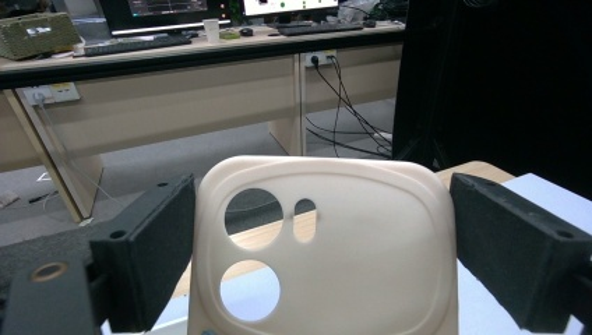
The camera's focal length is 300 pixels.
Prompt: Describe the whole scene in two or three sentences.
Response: Two dark gripper fingers are on either side of a cream phone case with camera cutouts, above a surface with white sheets on it. Behind it is a long desk with monitors, keyboards and a cup on top. Power sockets and loose black cables can be seen below the desktop.

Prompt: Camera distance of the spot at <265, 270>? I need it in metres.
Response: Approximately 0.383 m

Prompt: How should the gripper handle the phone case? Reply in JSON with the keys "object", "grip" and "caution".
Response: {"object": "phone case", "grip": "hold it by its two side edges with light, even pressure", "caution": "avoid squeezing hard, as the case may bend or slip out"}

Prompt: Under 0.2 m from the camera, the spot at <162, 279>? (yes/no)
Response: Yes

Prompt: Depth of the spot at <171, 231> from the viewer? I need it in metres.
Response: Approximately 0.078 m

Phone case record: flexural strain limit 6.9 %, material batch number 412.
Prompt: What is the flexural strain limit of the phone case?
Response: The phone case's flexural strain limit is 6.9 %.

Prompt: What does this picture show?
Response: It shows a cream phone case between the dark fingers of a gripper, with an office desk and computer equipment in the background.

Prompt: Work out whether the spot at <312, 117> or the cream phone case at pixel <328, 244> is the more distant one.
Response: The spot at <312, 117>

